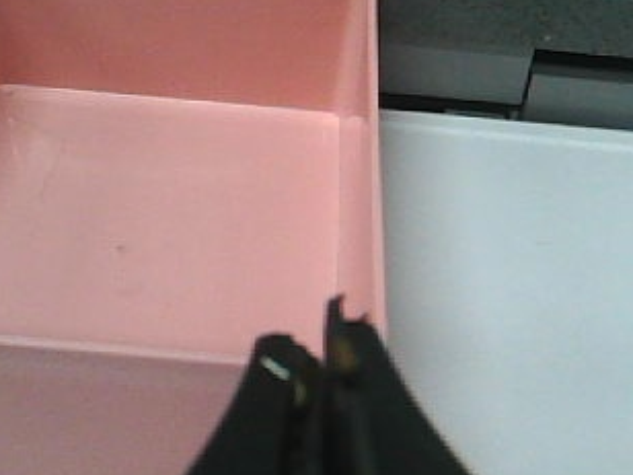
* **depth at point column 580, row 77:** 24.9 inches
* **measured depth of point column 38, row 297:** 18.8 inches
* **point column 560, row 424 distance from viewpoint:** 17.9 inches
